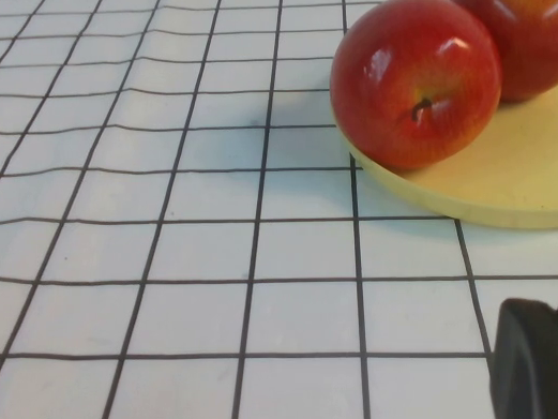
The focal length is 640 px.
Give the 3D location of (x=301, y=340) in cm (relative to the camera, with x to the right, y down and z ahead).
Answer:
(0.9, 5.3, 26.4)

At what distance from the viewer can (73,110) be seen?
40.8cm

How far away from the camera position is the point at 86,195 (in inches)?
13.57

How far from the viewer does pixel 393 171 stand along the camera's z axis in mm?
330

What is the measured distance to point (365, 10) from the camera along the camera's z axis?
482mm

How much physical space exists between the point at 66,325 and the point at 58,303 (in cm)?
1.4

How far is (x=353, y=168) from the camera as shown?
0.34 metres

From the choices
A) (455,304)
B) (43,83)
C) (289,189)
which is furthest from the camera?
(43,83)

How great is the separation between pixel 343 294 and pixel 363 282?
0.01 meters

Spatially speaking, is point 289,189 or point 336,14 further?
point 336,14

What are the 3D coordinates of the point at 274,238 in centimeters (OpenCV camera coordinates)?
(-0.2, 1.4, 30.9)

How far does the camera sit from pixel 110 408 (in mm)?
249

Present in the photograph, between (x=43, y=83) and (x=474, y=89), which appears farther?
(x=43, y=83)

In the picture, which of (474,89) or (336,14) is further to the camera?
(336,14)

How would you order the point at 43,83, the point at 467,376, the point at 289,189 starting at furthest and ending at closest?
the point at 43,83
the point at 289,189
the point at 467,376

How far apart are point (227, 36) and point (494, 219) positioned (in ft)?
0.84

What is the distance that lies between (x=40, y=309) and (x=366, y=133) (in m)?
0.17

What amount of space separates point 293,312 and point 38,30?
340 millimetres

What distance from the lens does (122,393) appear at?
25.3cm

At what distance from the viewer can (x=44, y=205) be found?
1.122 ft

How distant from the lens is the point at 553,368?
0.285ft

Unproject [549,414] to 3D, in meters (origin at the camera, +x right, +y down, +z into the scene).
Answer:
(0.032, 0.024, 0.077)

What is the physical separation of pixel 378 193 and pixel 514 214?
0.07 m
